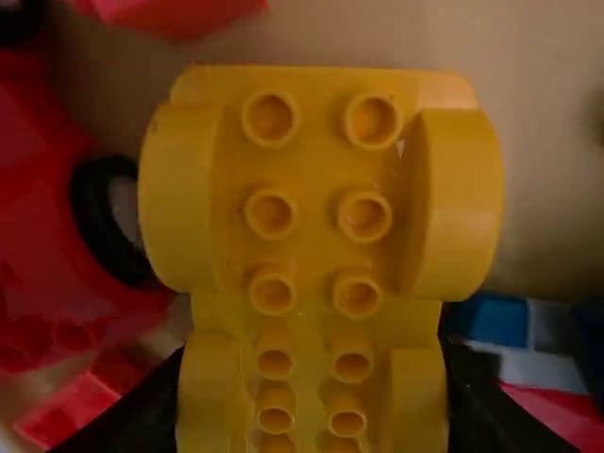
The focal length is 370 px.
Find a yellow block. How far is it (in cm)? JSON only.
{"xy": [322, 203], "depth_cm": 6.9}
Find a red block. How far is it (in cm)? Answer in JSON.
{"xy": [114, 373], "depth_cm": 9.8}
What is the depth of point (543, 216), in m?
0.091
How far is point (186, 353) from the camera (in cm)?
7.7
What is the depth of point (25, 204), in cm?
6.4
